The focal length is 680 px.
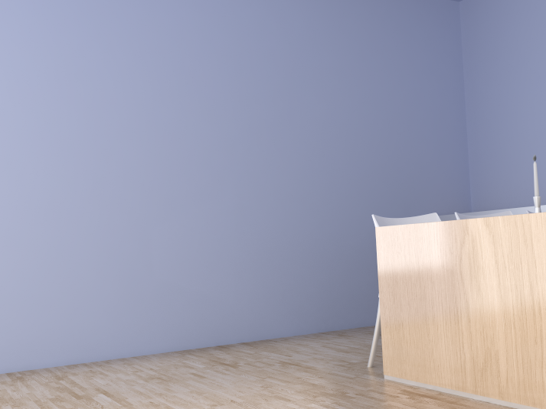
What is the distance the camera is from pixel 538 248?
7.79 ft

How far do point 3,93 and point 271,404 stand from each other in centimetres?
255

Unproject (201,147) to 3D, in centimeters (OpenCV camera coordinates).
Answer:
(-49, -38, 467)

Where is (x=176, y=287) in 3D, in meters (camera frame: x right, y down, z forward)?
(-0.64, 0.55, 4.50)

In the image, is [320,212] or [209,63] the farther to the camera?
[320,212]

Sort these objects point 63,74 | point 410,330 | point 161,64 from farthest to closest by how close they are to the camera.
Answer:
point 161,64 → point 63,74 → point 410,330

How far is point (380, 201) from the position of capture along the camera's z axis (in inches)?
211

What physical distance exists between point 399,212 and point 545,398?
3163 mm

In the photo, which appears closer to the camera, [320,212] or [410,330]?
[410,330]

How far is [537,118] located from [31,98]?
12.0ft

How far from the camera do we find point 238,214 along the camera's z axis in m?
4.76

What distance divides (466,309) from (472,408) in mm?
393

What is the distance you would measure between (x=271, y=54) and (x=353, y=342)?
2154 mm

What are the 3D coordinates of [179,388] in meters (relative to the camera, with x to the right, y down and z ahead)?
(-0.44, 0.88, 3.20)

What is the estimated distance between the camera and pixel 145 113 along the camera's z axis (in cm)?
450

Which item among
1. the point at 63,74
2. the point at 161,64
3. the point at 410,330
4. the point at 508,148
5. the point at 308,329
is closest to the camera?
the point at 410,330

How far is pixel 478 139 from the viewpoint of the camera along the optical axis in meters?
5.75

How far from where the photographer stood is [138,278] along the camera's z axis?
4.38 meters

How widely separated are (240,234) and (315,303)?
791 millimetres

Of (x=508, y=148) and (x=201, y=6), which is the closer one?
(x=201, y=6)

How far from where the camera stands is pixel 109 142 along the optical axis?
4368 mm

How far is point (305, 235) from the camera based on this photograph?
5009 millimetres

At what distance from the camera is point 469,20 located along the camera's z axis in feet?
19.2
